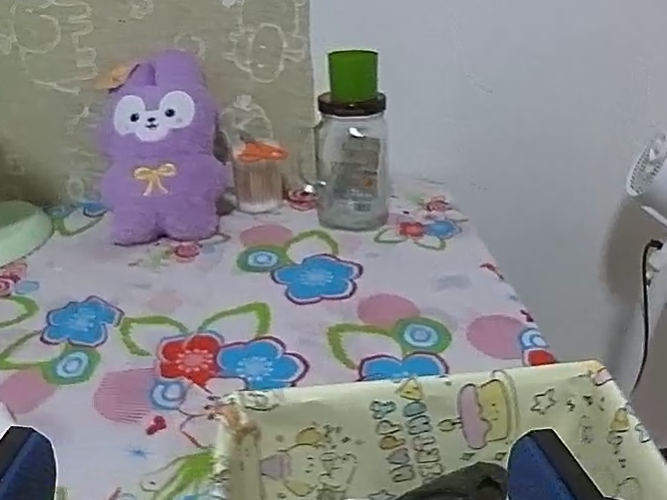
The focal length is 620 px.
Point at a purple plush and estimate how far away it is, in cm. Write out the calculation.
Position in the image: (165, 181)
Edge pixels: (102, 150), (214, 143)
Span in the image = √((214 − 102)² + (150 − 143)²) = 112 px
Real span ≈ 12.5 cm
Distance from the camera = focal length × real span ÷ span in the image = 620 × 12.5 ÷ 112 = 69.2 cm
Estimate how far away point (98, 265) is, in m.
0.621
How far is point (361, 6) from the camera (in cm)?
67.8
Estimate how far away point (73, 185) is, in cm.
77.3
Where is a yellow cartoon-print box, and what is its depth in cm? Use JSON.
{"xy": [310, 446], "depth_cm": 29.3}
